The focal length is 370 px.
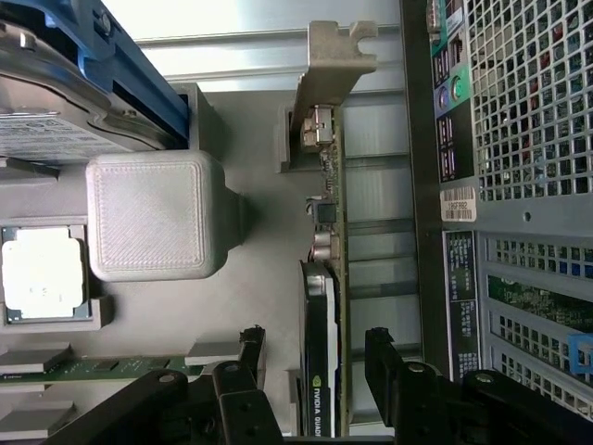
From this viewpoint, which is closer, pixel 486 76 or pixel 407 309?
pixel 486 76

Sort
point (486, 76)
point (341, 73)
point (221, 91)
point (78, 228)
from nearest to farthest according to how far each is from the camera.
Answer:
point (341, 73), point (486, 76), point (78, 228), point (221, 91)

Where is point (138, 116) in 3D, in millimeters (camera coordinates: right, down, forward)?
(-57, -40, 131)

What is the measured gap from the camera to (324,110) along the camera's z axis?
5.44 inches

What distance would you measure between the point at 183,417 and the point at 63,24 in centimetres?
9.4

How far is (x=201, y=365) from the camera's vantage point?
19.9 cm

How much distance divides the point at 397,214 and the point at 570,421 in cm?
15.6

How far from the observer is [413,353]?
0.23m

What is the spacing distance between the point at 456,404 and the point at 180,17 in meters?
0.24

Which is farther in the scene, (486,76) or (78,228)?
(78,228)

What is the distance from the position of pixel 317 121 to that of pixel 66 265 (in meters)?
0.16

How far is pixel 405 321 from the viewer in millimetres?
228

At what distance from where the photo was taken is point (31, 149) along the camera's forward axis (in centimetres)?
16.2

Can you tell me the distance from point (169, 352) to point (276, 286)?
76 mm

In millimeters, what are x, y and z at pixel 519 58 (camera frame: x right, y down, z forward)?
(85, -64, 137)

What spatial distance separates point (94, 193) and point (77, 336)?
7.06 inches

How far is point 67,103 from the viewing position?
0.10 m

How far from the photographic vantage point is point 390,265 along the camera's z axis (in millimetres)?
227

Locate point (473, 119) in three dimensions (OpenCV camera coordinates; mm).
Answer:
(84, -51, 170)

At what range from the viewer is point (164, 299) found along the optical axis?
219mm

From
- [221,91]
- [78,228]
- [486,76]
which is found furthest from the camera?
[221,91]

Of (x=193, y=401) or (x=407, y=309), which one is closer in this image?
(x=193, y=401)

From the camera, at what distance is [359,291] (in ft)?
0.75
